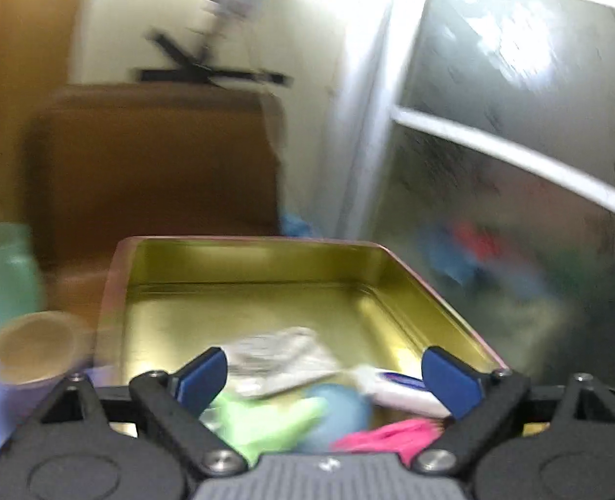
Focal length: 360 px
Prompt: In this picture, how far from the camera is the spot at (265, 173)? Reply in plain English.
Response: Along the camera's viewing axis, the spot at (265, 173) is 20.1 inches out.

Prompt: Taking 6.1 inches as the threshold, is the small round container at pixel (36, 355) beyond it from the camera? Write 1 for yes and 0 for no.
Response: 1

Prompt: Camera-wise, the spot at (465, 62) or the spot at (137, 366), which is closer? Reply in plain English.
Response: Of the two, the spot at (465, 62) and the spot at (137, 366), the one nearest the camera is the spot at (137, 366).

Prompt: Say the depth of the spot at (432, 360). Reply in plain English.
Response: In camera coordinates, the spot at (432, 360) has a depth of 5.0 inches.

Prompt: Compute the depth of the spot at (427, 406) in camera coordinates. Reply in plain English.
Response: In camera coordinates, the spot at (427, 406) has a depth of 9.1 inches.

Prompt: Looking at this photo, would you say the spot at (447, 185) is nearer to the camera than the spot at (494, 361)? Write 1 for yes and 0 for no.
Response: 0

